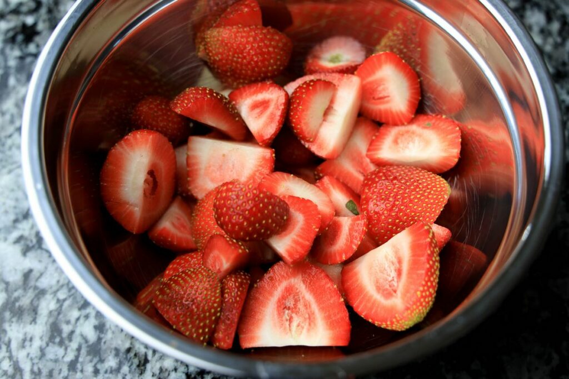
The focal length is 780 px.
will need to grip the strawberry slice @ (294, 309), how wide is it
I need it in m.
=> 0.033
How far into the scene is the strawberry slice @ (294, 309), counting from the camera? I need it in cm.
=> 25.1
